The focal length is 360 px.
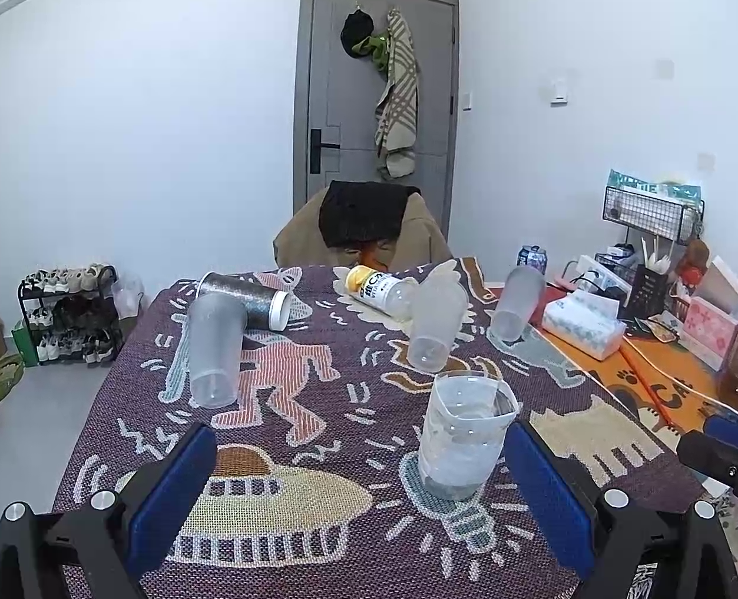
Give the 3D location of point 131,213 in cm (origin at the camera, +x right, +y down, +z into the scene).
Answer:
(-125.8, -48.0, 159.6)

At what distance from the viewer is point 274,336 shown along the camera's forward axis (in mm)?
539

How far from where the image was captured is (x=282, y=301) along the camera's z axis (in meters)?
0.525

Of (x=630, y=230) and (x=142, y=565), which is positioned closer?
(x=142, y=565)

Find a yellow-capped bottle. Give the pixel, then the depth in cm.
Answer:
(380, 290), 60.9 cm

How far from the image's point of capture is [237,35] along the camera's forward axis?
1.398 meters

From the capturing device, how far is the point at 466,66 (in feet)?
5.505

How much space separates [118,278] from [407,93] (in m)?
1.854

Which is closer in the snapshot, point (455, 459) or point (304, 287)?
point (455, 459)

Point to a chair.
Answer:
(365, 229)

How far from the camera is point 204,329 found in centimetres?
41.6

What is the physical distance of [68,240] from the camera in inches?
59.29

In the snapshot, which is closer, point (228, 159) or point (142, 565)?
point (142, 565)

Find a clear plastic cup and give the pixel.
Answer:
[462,435]

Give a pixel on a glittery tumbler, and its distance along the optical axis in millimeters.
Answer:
(250, 299), 521 millimeters

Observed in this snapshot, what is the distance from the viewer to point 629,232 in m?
0.889

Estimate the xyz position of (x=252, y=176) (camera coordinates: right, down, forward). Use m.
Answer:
(-0.596, -0.645, 1.732)

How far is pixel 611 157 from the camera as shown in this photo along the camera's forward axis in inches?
36.57

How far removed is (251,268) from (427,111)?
51.90 inches

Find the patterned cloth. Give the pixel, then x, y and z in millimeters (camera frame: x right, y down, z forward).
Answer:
(300, 535), at (-54, 186, 240)

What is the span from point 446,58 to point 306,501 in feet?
7.175

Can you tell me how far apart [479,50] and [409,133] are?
637mm
